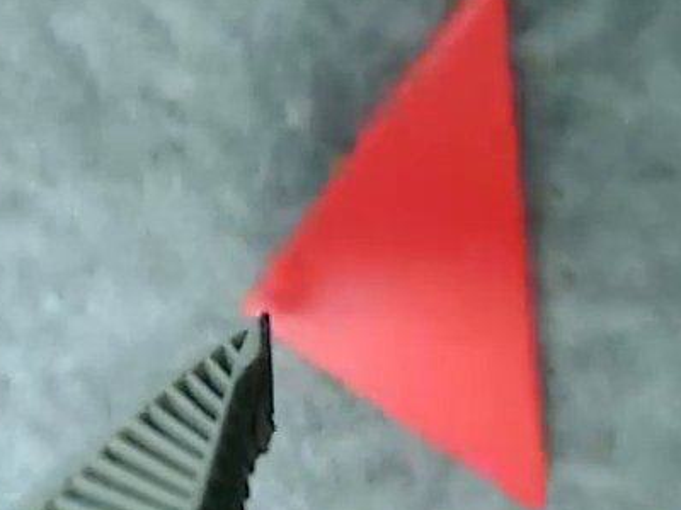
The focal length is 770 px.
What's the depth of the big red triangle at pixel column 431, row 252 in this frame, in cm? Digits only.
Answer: 13.5
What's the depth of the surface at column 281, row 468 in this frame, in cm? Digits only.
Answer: 15.7
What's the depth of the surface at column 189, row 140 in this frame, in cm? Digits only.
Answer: 13.1
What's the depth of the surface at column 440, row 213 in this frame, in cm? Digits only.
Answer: 13.3
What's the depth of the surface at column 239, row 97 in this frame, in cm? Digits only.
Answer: 12.8
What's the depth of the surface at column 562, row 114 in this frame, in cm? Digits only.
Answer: 12.7
